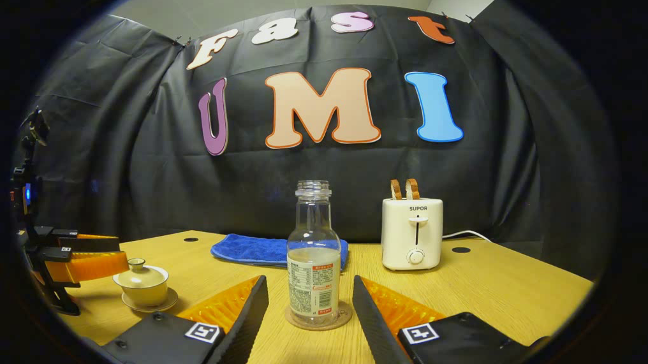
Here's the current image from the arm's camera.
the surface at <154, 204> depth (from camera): 81 cm.
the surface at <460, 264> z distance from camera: 35 cm.
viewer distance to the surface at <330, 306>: 20 cm.
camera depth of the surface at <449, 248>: 47 cm.
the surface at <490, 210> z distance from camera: 51 cm.
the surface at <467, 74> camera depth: 52 cm.
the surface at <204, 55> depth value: 86 cm.
